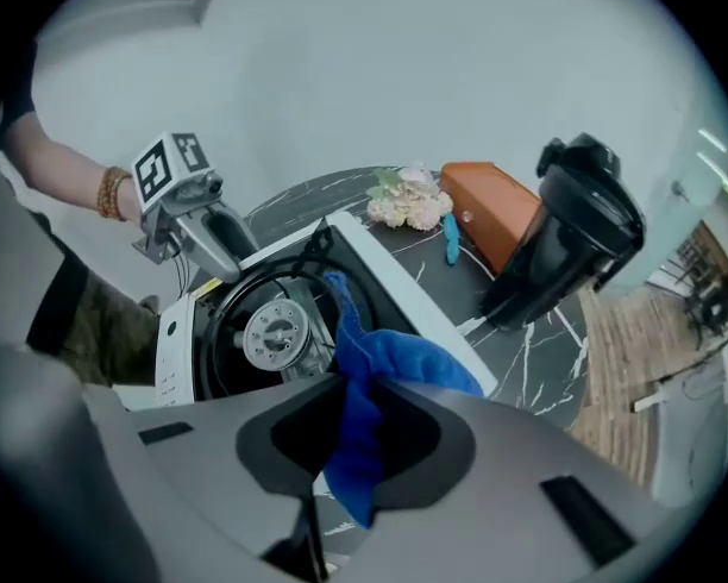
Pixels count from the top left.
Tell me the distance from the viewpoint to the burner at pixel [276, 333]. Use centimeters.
15.5 centimeters.
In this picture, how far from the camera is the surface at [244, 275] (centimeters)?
19.6 centimeters.
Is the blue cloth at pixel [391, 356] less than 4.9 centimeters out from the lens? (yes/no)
No.
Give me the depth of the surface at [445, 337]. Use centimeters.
13.3 centimeters.
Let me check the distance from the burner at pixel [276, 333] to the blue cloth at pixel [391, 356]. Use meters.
0.110 meters.
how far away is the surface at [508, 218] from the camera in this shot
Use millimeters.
214 millimeters.
